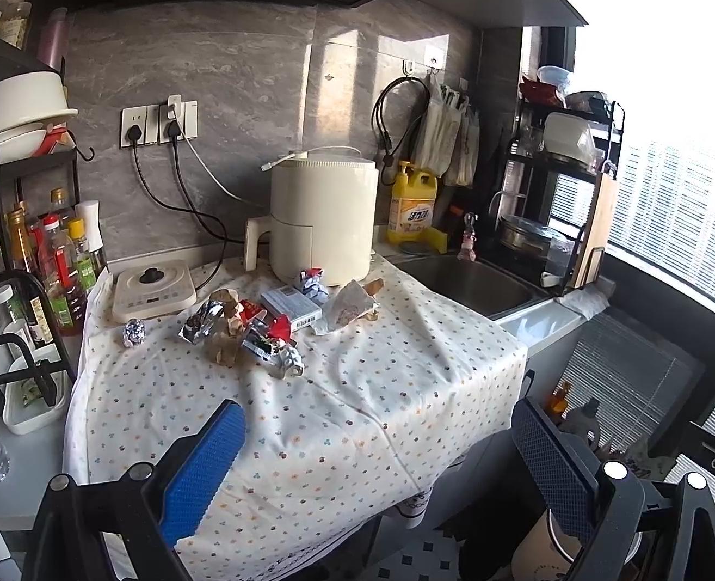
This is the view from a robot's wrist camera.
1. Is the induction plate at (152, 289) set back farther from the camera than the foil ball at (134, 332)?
Yes
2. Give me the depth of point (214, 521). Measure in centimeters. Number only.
27.5
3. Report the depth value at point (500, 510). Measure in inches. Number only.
41.0
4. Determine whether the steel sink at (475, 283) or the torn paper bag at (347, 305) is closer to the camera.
torn paper bag
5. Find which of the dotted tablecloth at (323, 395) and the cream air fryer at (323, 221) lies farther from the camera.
cream air fryer
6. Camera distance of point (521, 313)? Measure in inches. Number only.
26.0
